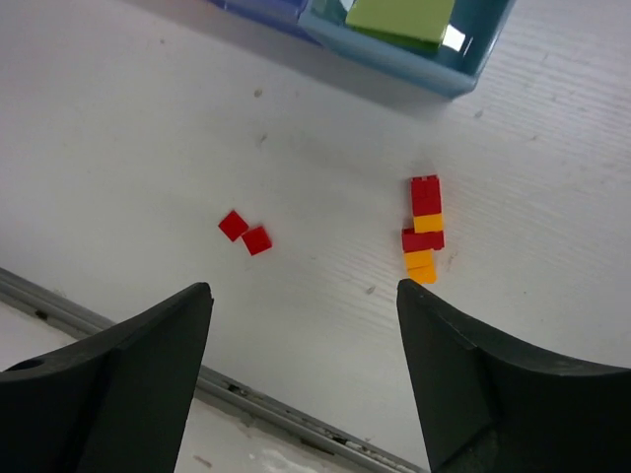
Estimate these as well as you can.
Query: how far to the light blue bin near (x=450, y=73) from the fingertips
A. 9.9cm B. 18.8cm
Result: A.
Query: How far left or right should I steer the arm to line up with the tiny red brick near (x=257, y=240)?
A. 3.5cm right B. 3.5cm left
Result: B.
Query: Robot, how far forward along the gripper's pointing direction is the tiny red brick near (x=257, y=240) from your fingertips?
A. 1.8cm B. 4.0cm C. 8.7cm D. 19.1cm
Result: C.
